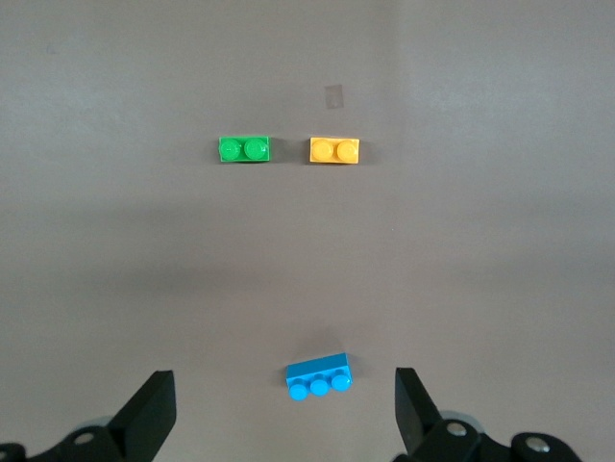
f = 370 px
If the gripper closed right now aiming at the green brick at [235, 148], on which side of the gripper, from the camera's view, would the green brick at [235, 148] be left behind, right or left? left
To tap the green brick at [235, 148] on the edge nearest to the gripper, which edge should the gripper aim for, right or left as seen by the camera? right
